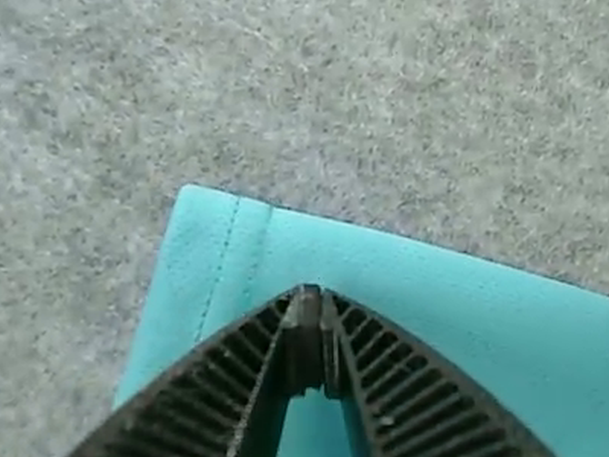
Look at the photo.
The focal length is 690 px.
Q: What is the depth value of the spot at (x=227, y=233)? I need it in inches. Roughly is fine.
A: Somewhere near 6 inches.
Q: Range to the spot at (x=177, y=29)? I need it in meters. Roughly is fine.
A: 0.16 meters or so.
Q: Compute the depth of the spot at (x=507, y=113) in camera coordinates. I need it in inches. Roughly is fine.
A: Looks like 6 inches.
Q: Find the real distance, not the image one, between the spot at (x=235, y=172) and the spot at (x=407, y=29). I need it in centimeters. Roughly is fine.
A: About 5 centimeters.
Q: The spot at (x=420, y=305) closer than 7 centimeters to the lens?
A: No
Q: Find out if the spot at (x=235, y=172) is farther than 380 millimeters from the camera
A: No
